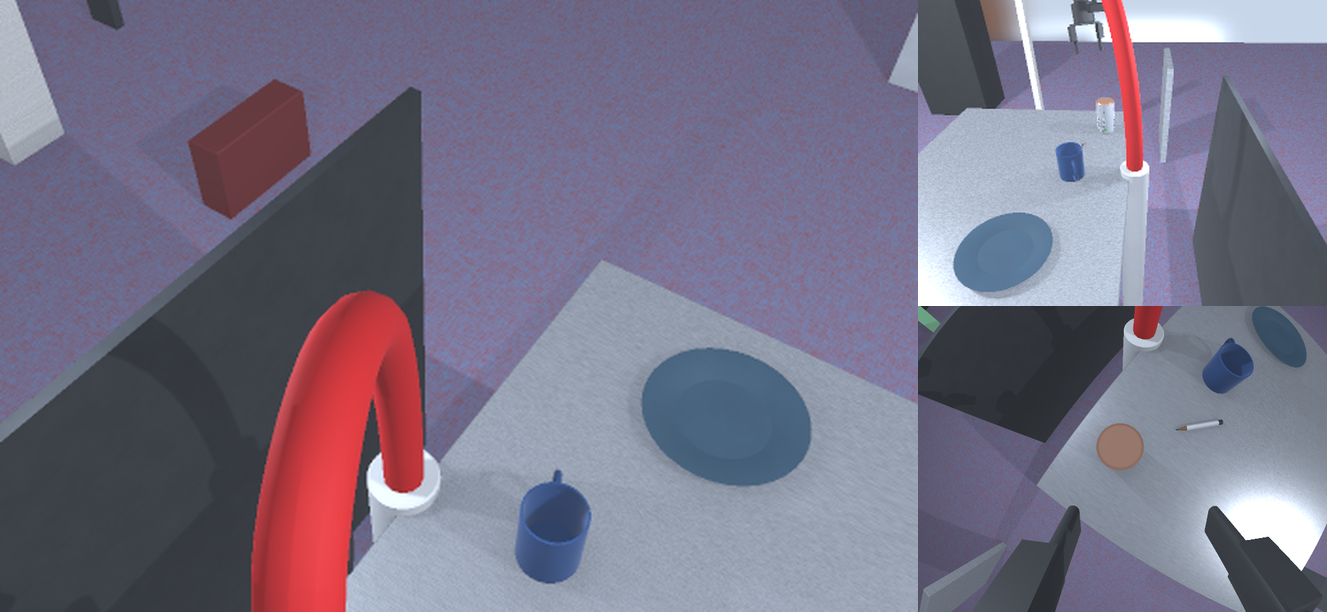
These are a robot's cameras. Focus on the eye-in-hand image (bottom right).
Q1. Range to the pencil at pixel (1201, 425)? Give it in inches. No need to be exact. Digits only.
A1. 16

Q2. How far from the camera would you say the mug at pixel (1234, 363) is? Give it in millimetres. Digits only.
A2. 383

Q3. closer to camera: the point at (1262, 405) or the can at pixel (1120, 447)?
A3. can at pixel (1120, 447)

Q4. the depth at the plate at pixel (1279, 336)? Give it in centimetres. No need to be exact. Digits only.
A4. 43

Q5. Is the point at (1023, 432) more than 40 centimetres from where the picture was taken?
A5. Yes

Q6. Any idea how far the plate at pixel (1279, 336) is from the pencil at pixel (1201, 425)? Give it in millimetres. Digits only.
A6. 431

